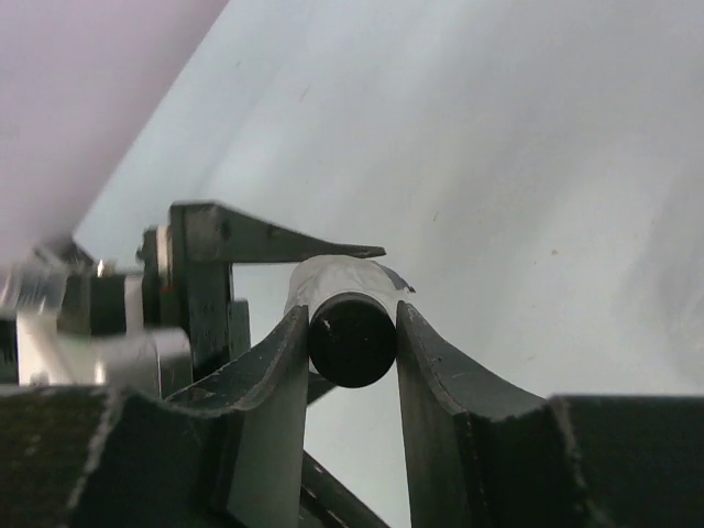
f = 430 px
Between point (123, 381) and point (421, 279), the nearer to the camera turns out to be point (123, 381).
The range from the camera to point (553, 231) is 0.343 metres.
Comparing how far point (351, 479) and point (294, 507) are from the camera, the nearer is point (294, 507).
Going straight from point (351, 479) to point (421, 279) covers 0.174 metres.
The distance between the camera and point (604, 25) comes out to 0.383 metres.
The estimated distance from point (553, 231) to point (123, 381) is 0.327 metres.
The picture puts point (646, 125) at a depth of 0.340 metres.
